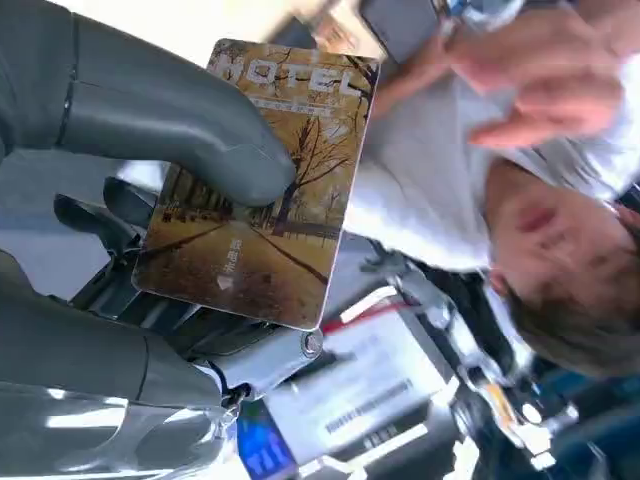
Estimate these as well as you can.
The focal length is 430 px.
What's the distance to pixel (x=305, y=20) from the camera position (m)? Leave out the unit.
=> 0.450
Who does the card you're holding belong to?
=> I can't tell from the photo.
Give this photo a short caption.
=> Robotic hand holding a hotel card
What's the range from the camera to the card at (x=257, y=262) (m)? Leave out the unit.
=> 0.119
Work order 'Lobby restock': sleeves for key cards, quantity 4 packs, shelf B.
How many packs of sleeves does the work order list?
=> 4 packs
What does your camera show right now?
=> A dark grey robotic hand holds a card printed with a tree-lined path and the word HOTEL, while a person in a light-coloured top appears blurred and sideways in the background among boxes and other equipment.
